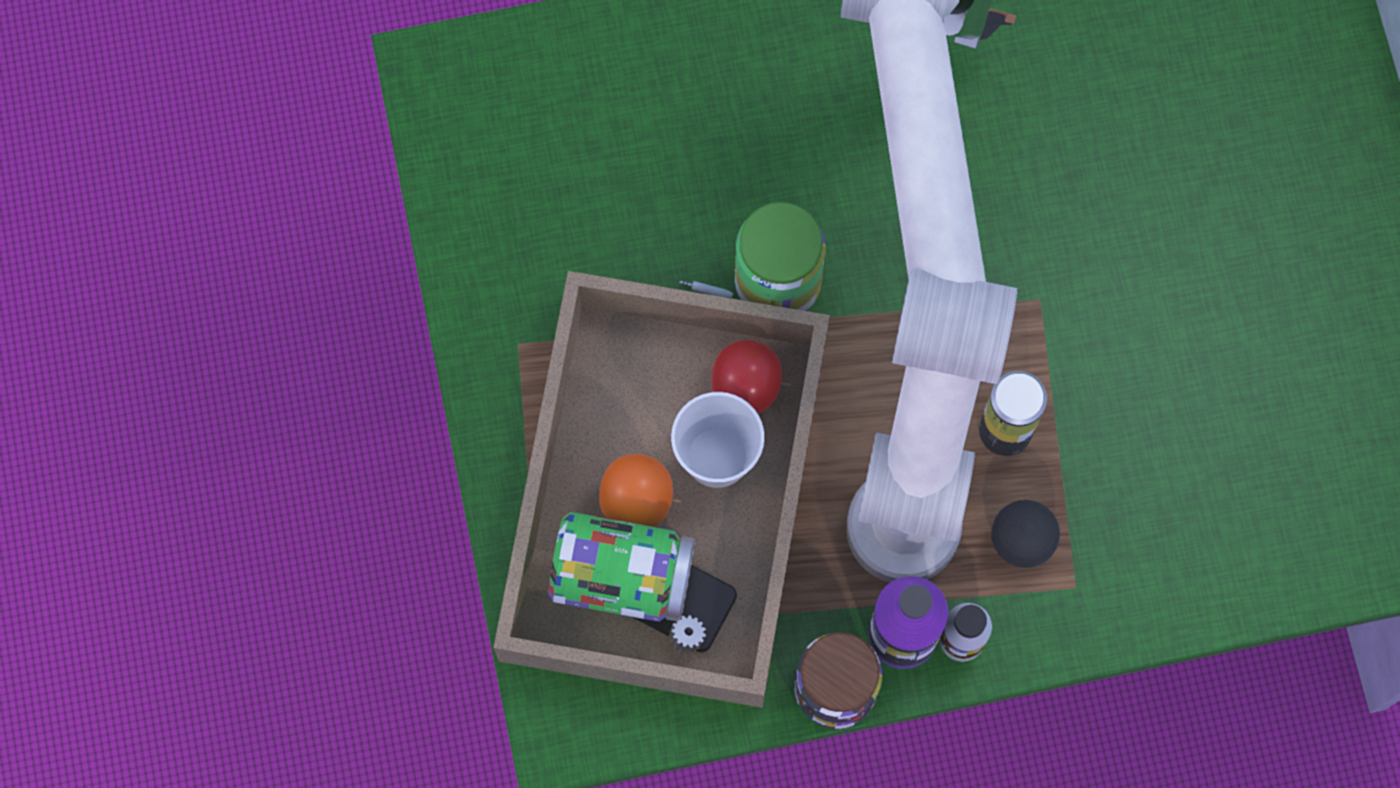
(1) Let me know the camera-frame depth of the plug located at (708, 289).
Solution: 2.91 m.
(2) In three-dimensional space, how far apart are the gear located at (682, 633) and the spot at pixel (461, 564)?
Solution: 0.90 m.
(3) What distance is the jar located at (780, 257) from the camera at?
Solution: 2.79 m.
